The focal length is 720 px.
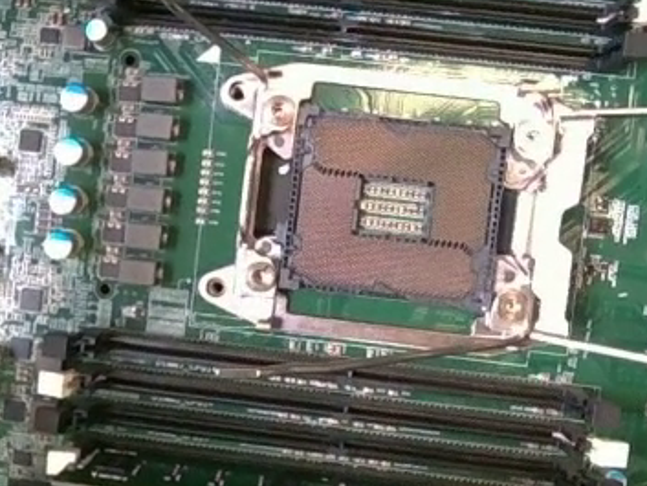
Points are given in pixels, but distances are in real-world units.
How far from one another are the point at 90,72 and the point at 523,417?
158mm

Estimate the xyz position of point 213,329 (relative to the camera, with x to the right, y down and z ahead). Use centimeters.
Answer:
(-3.2, 2.5, 20.8)

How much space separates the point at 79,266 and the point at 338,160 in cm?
8.1

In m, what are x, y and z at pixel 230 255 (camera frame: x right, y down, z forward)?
(-0.027, 0.004, 0.208)

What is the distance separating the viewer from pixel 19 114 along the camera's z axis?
206 mm

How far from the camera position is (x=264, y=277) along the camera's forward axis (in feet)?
0.668

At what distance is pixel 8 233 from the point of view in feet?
0.678

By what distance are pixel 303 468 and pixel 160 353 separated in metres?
0.052

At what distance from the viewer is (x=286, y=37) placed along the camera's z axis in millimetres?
206

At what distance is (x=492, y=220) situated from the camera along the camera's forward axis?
8.10 inches

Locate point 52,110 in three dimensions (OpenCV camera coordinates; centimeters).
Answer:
(-8.0, -3.9, 20.6)

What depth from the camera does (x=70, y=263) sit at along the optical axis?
0.207 m

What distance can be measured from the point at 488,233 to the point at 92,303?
0.379 ft

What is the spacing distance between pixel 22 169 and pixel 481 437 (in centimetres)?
15.3

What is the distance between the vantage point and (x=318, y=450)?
0.206 metres

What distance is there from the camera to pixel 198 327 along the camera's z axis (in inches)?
8.18

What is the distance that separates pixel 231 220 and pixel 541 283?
88 mm

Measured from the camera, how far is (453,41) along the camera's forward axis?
203 mm
